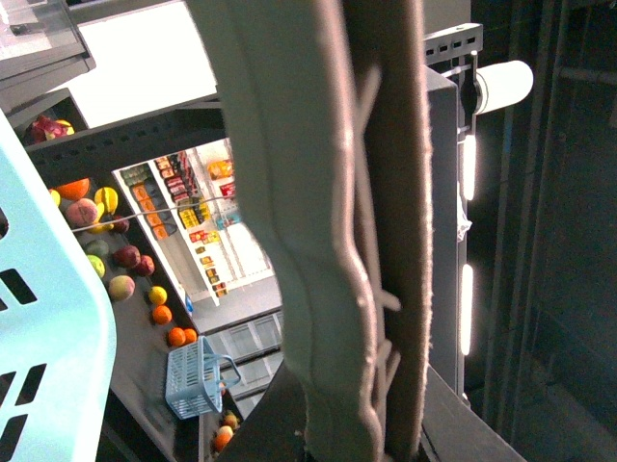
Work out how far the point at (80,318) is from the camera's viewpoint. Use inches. approx. 9.3 in
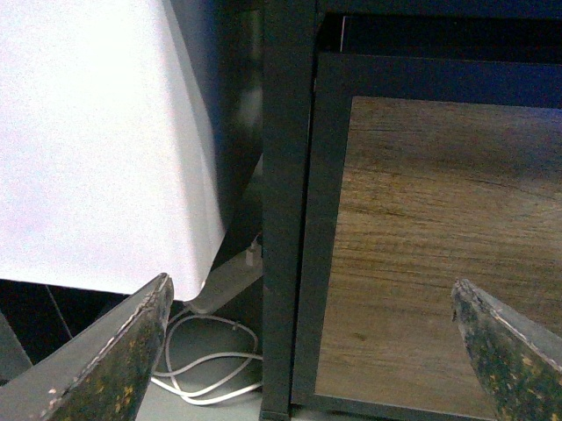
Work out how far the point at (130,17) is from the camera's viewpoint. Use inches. approx. 7.8 in
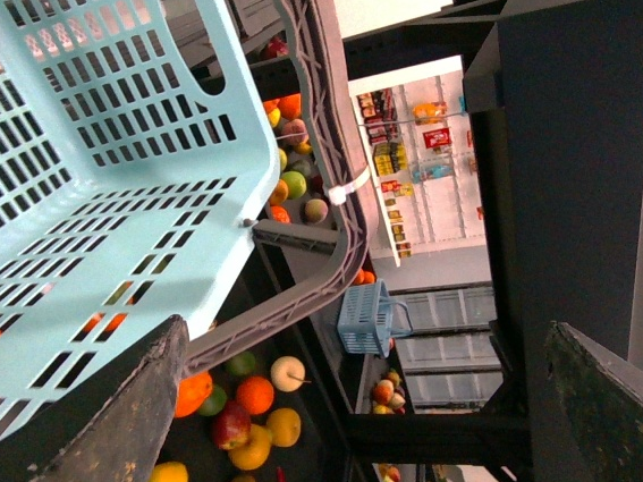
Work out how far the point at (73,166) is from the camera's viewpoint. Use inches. approx. 16.7 in
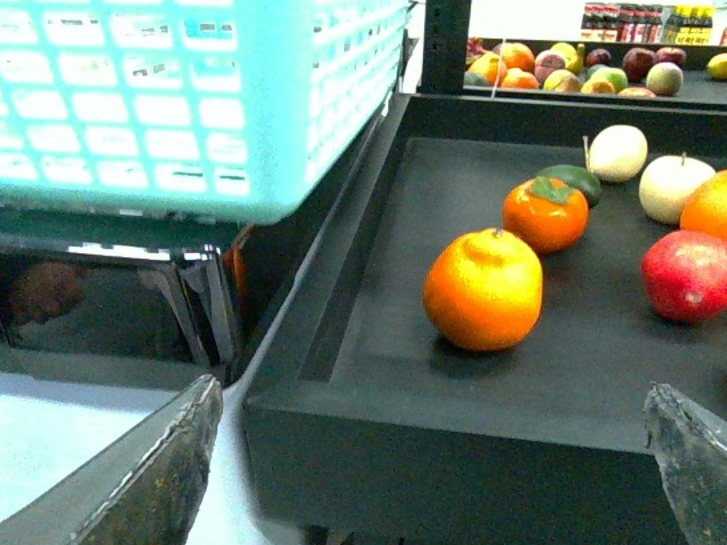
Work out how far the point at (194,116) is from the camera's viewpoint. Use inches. approx. 8.4 in
